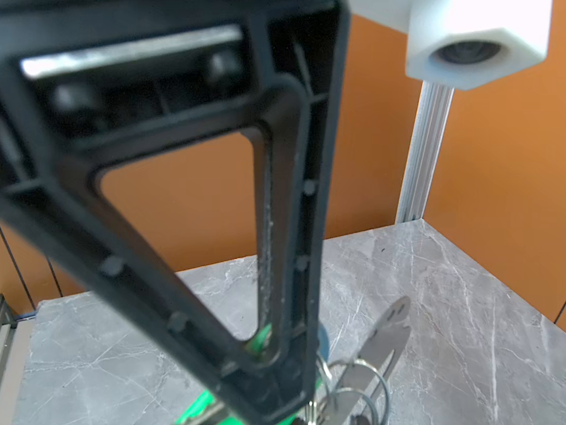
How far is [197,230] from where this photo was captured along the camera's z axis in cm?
62.1

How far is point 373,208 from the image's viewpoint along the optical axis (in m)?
0.744

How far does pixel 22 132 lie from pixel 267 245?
0.146 feet

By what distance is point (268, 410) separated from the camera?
77mm

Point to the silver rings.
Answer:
(353, 406)

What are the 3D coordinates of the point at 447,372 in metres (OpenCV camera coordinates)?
(0.216, 0.195, 0.432)

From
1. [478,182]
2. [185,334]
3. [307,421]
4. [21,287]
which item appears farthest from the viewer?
[478,182]

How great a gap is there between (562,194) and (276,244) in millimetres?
570

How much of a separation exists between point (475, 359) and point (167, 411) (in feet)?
1.287

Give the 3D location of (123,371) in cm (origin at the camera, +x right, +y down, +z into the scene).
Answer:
(-18.8, 18.0, 44.4)

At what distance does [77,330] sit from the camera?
0.497 metres

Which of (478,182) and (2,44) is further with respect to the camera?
(478,182)

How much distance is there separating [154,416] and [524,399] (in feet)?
1.435

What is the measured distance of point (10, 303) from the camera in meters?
0.565

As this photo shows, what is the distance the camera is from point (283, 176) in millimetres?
68

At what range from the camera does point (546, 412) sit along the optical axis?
0.384 m

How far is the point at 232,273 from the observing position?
0.598 metres

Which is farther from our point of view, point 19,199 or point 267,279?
point 267,279
